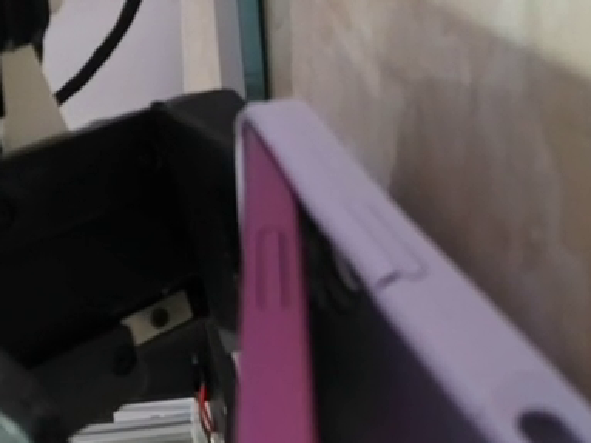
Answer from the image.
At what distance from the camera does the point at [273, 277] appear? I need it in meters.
Around 0.093 m.
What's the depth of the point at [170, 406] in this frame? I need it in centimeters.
Around 81.0 cm.
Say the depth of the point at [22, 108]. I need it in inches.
Around 7.6 in.
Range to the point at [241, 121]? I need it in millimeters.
Around 134 mm.
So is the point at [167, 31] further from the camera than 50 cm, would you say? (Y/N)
Y.
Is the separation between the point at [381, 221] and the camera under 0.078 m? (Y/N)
N.
